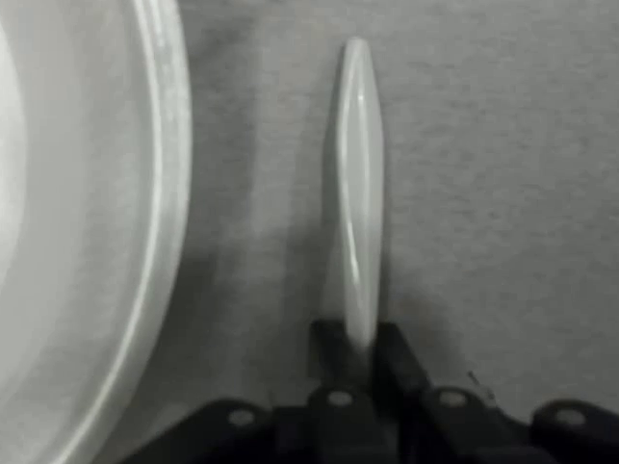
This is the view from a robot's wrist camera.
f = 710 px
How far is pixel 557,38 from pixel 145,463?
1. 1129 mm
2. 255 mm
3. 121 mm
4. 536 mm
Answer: 3. 121 mm
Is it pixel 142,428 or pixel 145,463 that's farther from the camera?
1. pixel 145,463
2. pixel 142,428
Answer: 2. pixel 142,428
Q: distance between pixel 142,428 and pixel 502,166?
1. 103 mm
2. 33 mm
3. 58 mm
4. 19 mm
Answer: 1. 103 mm
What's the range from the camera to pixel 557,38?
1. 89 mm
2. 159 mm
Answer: 2. 159 mm
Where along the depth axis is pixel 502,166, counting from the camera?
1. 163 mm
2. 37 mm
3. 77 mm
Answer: 1. 163 mm
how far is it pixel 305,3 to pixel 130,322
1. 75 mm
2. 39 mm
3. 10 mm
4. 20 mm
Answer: 1. 75 mm
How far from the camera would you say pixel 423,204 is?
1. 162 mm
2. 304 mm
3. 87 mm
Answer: 1. 162 mm
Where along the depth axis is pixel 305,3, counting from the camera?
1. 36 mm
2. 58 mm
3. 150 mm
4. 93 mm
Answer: 3. 150 mm
